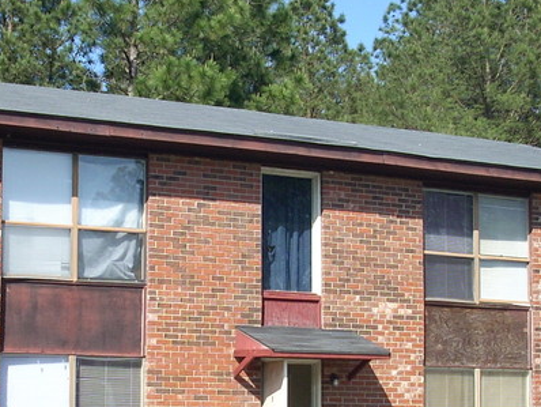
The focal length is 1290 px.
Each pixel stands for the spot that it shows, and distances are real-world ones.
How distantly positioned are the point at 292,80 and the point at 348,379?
2149cm

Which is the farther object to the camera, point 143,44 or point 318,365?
point 143,44

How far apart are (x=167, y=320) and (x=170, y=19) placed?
22.7 metres

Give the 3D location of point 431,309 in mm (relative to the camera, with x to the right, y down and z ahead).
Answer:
(2611, 1726, 21071)

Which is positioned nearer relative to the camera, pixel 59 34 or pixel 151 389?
pixel 151 389

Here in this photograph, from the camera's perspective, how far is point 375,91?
155 feet

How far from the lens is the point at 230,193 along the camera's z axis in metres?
19.6

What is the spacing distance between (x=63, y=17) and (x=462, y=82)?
48.6 ft

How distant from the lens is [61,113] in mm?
18119

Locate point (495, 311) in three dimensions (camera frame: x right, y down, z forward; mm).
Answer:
(3726, 1789, 21591)

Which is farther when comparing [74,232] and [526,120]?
[526,120]

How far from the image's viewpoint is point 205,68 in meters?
37.5

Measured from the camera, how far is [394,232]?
20795 mm

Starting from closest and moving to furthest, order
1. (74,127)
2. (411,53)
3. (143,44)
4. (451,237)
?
(74,127) → (451,237) → (143,44) → (411,53)

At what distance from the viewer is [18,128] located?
1788 centimetres

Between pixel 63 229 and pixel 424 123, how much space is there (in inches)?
1039

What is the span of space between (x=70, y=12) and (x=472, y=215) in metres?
23.4

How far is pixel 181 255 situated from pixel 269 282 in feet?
5.17

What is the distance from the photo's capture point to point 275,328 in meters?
19.3

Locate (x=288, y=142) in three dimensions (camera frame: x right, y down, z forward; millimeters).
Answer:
(269, -913, 19533)

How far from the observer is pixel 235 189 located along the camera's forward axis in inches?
772

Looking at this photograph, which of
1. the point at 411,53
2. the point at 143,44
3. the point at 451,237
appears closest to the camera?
the point at 451,237

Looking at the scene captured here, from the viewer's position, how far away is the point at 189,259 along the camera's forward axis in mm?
19109
